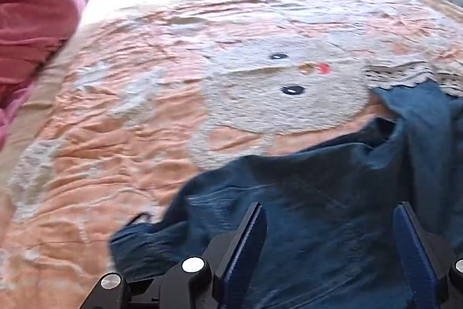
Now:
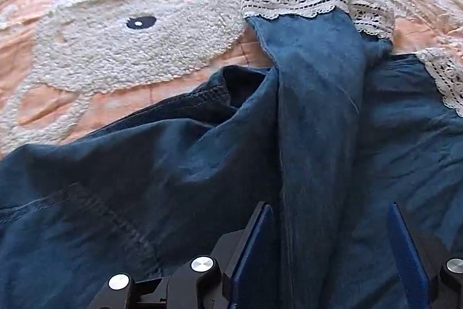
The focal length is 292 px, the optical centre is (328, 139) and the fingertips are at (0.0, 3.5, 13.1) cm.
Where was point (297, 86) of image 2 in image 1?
[416, 128]
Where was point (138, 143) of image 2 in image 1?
[336, 154]
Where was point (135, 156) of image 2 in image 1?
[334, 161]
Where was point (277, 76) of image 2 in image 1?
[404, 122]
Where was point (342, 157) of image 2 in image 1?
[444, 168]
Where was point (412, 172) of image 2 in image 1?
out of view
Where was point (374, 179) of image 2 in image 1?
out of view
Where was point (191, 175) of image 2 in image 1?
[373, 167]
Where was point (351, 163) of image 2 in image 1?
[449, 172]
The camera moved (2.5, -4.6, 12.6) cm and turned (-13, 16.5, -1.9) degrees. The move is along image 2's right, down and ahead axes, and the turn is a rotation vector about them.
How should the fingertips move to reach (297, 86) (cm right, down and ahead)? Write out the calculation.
In image 1: (416, 128)
Lens distortion: too large to triangulate
Depth: about 17.1 cm
Right of the camera = (x - centre x) * depth / focal length = (297 - 328) * 17.1 / 292 = -1.8 cm
Down from the camera = (y - centre y) * depth / focal length = (86 - 139) * 17.1 / 292 = -3.1 cm
From the fingertips = (right, down, depth) - fingertips = (-1.8, -3.1, 17.1) - (0.0, 3.5, 13.1) = (-1.8, -6.6, 4.0) cm
Between the fingers? no
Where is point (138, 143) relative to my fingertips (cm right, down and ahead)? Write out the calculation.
In image 1: (336, 154)
Lens distortion: too large to triangulate
Depth: about 11.5 cm
Right of the camera: about -8.8 cm
Down from the camera: about 0.2 cm
From the fingertips = (right, down, depth) - fingertips = (-8.8, 0.2, 11.5) - (0.0, 3.5, 13.1) = (-8.8, -3.3, -1.6) cm
Between the fingers? no
